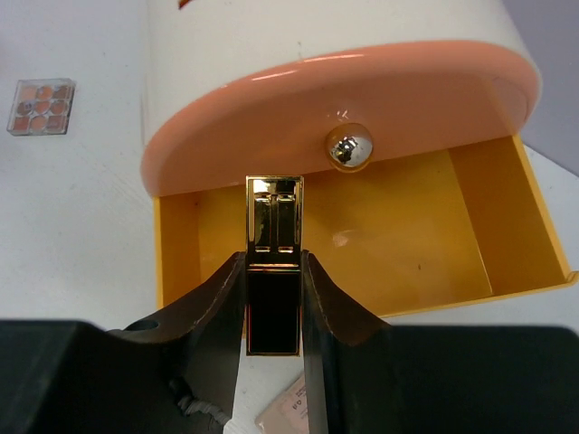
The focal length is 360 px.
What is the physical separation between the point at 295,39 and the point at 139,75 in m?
0.37

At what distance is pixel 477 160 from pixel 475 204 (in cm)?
3.2

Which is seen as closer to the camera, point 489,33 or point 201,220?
point 489,33

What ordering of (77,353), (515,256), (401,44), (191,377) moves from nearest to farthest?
(77,353)
(191,377)
(401,44)
(515,256)

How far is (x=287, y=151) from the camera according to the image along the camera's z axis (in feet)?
0.58

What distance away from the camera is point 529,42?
1.284ft

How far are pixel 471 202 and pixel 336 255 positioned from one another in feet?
0.35

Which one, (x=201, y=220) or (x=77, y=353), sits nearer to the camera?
(x=77, y=353)

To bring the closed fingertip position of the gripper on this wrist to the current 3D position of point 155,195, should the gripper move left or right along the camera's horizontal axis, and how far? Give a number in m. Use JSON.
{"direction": "left", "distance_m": 0.069}

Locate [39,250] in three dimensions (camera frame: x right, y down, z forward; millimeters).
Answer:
(-268, 30, 376)

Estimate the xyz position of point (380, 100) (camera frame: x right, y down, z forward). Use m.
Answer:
(0.040, -0.053, 0.155)

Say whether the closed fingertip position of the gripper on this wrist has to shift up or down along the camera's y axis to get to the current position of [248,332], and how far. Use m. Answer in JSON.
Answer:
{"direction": "down", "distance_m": 0.028}

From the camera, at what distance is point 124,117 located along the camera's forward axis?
416mm

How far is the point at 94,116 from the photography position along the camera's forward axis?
16.47 inches

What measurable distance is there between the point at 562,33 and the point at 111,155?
522 millimetres

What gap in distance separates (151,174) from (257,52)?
84 mm

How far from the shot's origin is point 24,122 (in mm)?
416

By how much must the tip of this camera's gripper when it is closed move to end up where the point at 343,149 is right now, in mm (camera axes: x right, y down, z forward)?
(31, -50, 11)

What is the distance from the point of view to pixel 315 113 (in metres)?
0.15

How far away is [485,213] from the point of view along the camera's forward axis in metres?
0.24

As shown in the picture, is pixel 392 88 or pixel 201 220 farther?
pixel 201 220

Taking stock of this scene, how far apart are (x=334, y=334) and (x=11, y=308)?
0.42m

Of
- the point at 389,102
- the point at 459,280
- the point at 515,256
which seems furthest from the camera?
the point at 459,280

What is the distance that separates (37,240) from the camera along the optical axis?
379 millimetres

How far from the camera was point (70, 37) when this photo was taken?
453mm

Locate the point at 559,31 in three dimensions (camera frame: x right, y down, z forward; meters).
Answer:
(0.298, -0.211, 0.388)

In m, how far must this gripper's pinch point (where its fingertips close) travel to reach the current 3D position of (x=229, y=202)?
0.14
